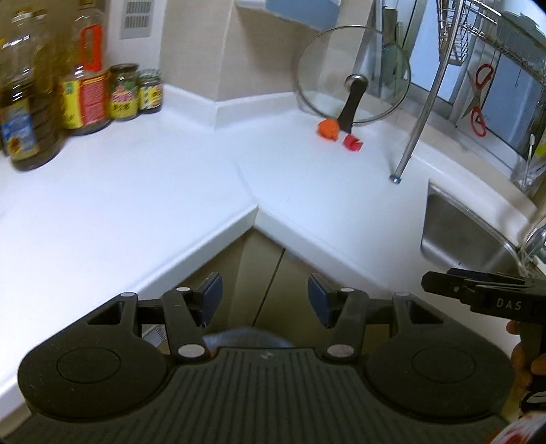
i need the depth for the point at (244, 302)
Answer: 21.3 in, roughly.
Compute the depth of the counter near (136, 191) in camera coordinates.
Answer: The counter near (136, 191) sits about 12.5 in away.
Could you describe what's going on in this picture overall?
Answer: A black two-fingered gripper reaches over the corner of a white L-shaped kitchen counter, with several jars at the left and a metal sink at the right. Farther back, a round glass lid with a dark handle rests near two small orange and red objects. A person's hand holding a black device is partly visible at the right edge.
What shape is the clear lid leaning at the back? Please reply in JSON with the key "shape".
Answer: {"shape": "round"}
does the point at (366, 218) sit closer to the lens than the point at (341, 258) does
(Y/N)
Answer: N
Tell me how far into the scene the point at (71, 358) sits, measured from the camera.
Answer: Looks like 1.8 in.
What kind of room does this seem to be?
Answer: It looks like a kitchen with white countertops and a sink.
